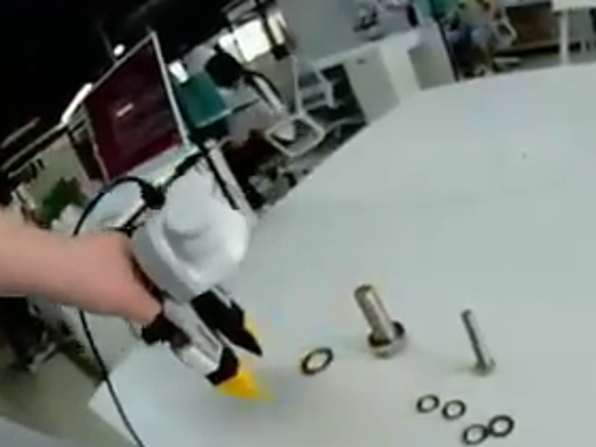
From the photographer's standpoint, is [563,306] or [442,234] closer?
[563,306]

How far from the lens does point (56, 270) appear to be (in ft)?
0.969

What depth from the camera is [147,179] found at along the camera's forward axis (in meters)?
0.845

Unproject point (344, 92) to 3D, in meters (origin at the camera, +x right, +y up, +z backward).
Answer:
(0.374, 1.176, -3.882)

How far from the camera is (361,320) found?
452 mm

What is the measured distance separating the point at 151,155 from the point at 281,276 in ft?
1.463

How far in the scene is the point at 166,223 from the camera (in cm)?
30.0

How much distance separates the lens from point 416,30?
3.711 meters

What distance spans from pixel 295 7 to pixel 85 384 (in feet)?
17.878

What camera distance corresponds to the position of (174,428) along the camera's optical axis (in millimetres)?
444

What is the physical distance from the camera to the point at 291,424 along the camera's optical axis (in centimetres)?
36.9

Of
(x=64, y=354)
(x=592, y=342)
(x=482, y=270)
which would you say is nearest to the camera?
(x=592, y=342)

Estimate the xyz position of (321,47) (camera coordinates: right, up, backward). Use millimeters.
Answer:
(226, 2481, -6001)

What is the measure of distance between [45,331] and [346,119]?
3315 mm

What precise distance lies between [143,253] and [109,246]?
0.121 feet

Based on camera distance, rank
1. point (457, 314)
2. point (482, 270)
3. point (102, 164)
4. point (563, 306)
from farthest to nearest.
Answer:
point (102, 164), point (482, 270), point (457, 314), point (563, 306)

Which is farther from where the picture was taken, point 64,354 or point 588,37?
point 588,37

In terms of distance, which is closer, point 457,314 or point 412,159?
point 457,314

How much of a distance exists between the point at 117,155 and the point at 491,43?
14.693ft

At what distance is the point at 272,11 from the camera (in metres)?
6.076

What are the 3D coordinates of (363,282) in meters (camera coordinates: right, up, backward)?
(0.076, -0.068, -0.512)

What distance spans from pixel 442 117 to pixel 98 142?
814 millimetres

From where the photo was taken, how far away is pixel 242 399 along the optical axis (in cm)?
43.4
